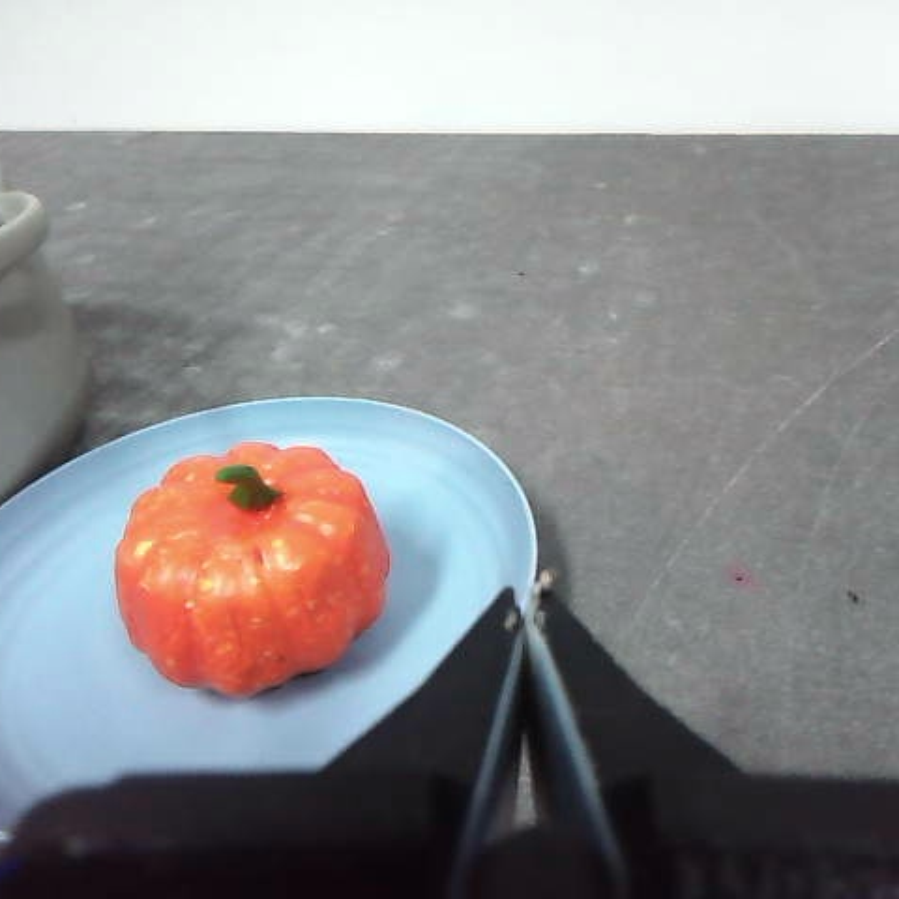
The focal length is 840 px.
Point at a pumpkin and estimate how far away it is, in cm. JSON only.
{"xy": [255, 557], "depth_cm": 23.6}
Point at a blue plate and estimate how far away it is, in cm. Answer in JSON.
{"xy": [38, 701], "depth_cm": 26.4}
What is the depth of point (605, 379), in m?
0.407
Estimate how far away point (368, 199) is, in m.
0.629
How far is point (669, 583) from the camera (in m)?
0.297
